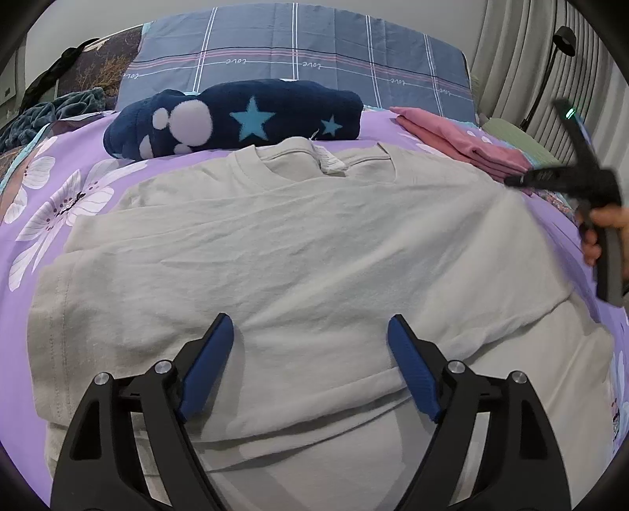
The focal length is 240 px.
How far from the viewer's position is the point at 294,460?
7.0 cm

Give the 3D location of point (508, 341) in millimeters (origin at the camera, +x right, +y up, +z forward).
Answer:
(132, -58, 115)

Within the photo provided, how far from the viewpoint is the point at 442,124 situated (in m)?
0.30

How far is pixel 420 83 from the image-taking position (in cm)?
74.8

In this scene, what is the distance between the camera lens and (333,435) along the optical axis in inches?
3.10

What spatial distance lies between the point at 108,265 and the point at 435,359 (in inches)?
7.12

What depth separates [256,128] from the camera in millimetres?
255

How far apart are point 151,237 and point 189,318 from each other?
0.217ft

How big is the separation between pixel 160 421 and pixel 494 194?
13.16 inches

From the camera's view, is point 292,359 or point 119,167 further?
point 119,167

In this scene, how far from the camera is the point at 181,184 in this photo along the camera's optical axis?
168 mm

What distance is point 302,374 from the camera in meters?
0.10

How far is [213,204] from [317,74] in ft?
2.46

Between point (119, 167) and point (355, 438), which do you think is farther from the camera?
point (119, 167)

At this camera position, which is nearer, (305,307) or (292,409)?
(292,409)

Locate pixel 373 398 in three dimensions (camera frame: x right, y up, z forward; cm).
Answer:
(2.7, -6.3, 9.1)

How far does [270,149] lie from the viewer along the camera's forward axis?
0.663 feet

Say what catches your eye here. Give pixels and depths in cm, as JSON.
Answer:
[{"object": "grey-blue checked pillow", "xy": [299, 51], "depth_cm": 60.3}, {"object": "beige cotton T-shirt", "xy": [299, 251], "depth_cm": 13.7}]
